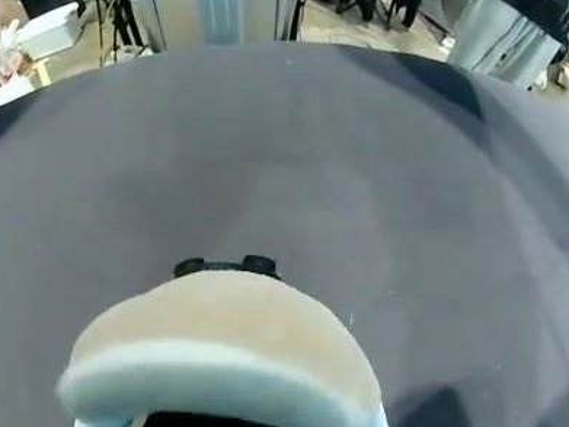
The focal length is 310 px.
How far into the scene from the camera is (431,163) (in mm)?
202

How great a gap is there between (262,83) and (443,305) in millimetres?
191

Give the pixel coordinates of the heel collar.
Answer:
(223,341)

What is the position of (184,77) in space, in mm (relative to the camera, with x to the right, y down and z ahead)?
(-73, -108, 214)

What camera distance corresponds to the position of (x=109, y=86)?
0.206 m

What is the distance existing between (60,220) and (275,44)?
220 mm

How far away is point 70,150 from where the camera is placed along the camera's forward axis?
17.6 centimetres

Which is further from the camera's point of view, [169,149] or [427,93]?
[427,93]

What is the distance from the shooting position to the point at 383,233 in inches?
6.77

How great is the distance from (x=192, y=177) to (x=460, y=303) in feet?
0.582

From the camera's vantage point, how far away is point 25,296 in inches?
5.08

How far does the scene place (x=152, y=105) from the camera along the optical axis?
198 mm

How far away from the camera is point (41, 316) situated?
126mm

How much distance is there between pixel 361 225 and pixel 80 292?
6.38 inches

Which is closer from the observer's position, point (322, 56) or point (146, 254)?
point (146, 254)

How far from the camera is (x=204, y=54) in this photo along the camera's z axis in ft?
0.753

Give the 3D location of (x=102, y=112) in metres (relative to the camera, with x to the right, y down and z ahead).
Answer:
(-0.131, -0.081, 0.193)

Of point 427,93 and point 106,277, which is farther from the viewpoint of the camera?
point 427,93
